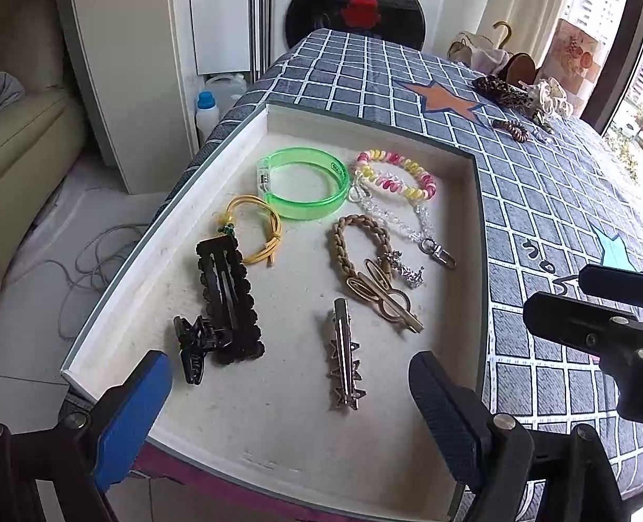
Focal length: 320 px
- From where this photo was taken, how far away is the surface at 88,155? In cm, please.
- 104 cm
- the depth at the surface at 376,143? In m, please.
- 0.29 m
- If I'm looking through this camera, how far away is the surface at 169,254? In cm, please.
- 20 cm
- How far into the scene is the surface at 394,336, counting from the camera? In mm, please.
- 192 mm
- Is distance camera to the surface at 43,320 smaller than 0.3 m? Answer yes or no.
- No
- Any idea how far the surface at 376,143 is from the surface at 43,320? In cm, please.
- 97 cm
